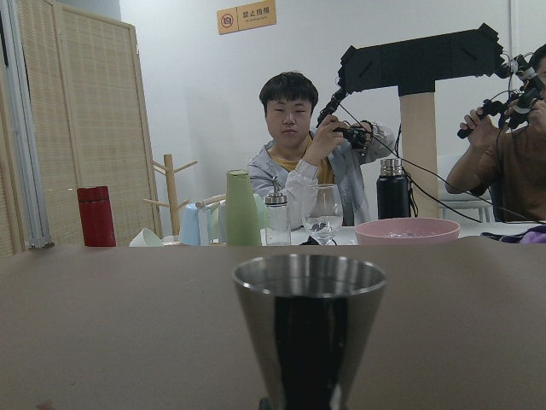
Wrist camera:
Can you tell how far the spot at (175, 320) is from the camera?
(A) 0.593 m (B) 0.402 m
B
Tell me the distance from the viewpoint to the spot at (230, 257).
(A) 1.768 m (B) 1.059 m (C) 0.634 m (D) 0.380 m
C
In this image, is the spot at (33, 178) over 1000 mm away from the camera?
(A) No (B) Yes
A
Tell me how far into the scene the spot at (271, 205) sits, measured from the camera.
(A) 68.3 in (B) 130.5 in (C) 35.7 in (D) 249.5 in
C
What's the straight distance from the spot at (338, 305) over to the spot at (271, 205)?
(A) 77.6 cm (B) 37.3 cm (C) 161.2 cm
A
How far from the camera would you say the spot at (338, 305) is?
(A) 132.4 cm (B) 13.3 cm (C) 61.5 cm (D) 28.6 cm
B
